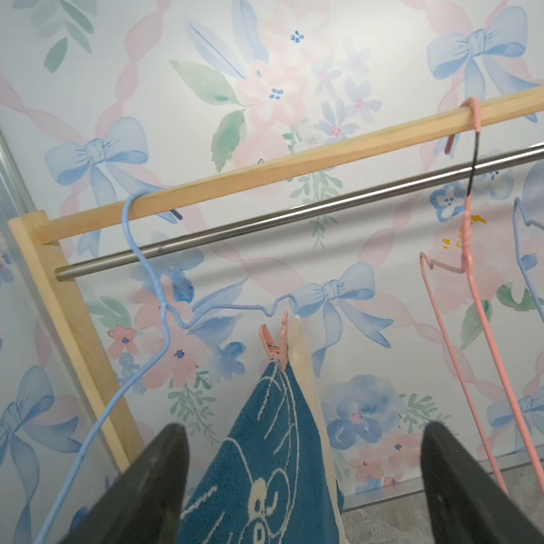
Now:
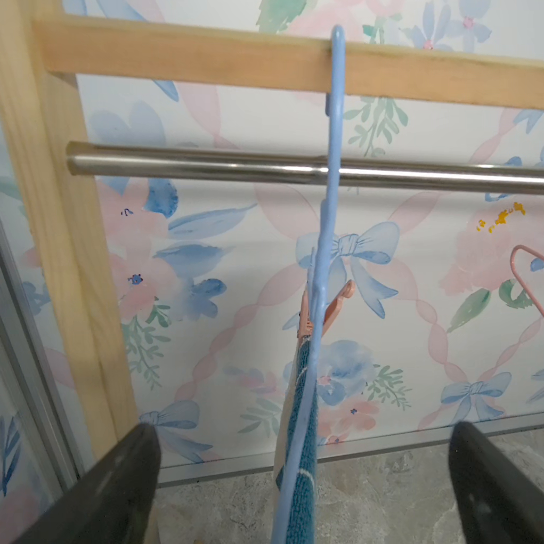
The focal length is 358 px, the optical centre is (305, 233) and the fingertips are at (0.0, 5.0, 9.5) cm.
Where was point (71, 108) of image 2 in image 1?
[56, 254]
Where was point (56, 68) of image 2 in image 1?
[45, 242]
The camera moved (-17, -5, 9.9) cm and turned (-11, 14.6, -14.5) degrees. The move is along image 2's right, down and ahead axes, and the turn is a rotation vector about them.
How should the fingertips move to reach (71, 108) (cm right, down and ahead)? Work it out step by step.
Match in image 1: (56, 254)
Lens distortion: small
With the camera's turn undone = (56, 254) rotated by (11, -14.6, 14.5) degrees = (-109, 85)
Disparity in x = -109 − 71 = -180 px
Pixels from centre = -109 − 305 = -414 px
Depth = (focal length × move right − pixels from centre × move ahead) ÷ disparity = (358 × (-17) − (-414) × 9.9) ÷ (-180) = (-6086 − (-4098.6)) ÷ (-180) = -1987.4 ÷ (-180) = 11.0 cm
Right of the camera ≈ -7.2 cm
Down from the camera ≈ -3.6 cm
From the fingertips = (right, down, depth) − fingertips = (-7.2, -3.6, 11.0) − (0.0, 5.0, 9.5) = (-7.2, -8.6, 1.5) cm
Between the fingers? no
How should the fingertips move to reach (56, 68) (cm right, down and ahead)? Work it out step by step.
Match in image 1: (45, 242)
Lens distortion: small
With the camera's turn undone = (45, 242) rotated by (11, -14.6, 14.5) degrees = (-126, 65)
Disparity in x = -126 − 56 = -182 px
Pixels from centre = -126 − 305 = -431 px
Depth = (focal length × move right − pixels from centre × move ahead) ÷ disparity = (358 × (-17) − (-431) × 9.9) ÷ (-182) = (-6086 − (-4266.9)) ÷ (-182) = -1819.1 ÷ (-182) = 10.0 cm
Right of the camera ≈ -6.9 cm
Down from the camera ≈ -4.3 cm
From the fingertips = (right, down, depth) − fingertips = (-6.9, -4.3, 10.0) − (0.0, 5.0, 9.5) = (-6.9, -9.3, 0.5) cm
Between the fingers? no
